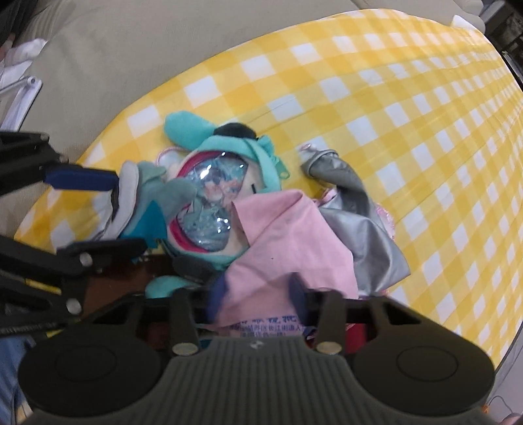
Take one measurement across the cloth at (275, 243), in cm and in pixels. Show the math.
Real span ≈ 7.9 cm
Edges: (267, 193), (287, 315)
Span in the image = √((287 - 267)² + (315 - 193)²) = 124 px
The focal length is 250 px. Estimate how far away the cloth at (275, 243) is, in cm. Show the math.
Distance = focal length × real span / span in the image = 250 × 7.9 / 124 = 15.9 cm
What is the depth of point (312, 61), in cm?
22.7
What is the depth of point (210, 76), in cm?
21.4
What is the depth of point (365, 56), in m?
0.238
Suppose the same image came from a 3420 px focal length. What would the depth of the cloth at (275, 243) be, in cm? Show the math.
Distance = focal length × real span / span in the image = 3420 × 7.9 / 124 = 217.9 cm
